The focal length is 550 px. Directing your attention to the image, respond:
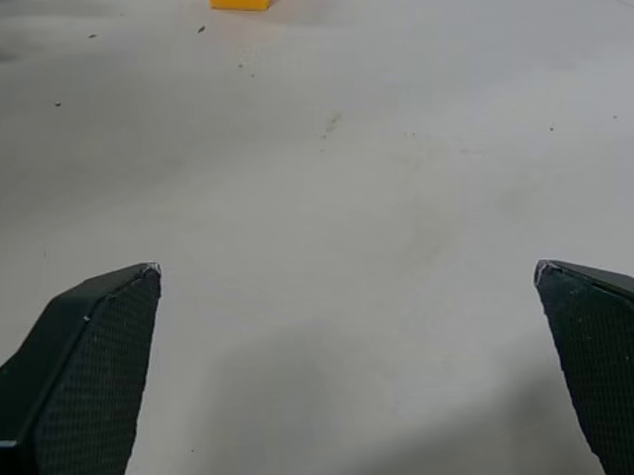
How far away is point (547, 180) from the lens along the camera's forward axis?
18.4cm

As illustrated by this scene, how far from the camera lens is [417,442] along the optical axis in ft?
0.409

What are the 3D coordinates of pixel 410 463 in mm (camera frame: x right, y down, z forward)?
(21, 50, 122)

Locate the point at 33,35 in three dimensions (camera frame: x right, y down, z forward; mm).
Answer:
(-139, -99, 258)

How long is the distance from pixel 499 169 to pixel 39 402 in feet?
0.540

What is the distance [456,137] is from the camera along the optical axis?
0.200 m

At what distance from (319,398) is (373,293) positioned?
0.115 ft

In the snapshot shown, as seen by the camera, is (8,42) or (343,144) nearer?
(343,144)

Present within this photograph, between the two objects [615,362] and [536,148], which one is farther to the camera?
[536,148]

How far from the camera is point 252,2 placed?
10.62 inches

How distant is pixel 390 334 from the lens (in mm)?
144

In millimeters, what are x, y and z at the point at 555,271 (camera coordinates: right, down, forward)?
(42, 6, 97)

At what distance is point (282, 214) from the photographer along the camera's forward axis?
17.4 cm

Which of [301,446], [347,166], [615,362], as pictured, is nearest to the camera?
[615,362]

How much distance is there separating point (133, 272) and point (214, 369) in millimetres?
53

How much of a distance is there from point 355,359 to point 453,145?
0.311 feet

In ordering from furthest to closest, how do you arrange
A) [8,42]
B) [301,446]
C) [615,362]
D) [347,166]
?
[8,42], [347,166], [301,446], [615,362]

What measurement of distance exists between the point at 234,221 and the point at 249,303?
3.3cm

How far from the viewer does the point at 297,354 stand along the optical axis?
14.0 cm

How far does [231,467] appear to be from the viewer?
118 millimetres

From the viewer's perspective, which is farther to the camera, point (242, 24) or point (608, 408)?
point (242, 24)

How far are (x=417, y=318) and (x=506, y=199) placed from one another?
2.25 inches

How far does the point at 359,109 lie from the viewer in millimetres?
213
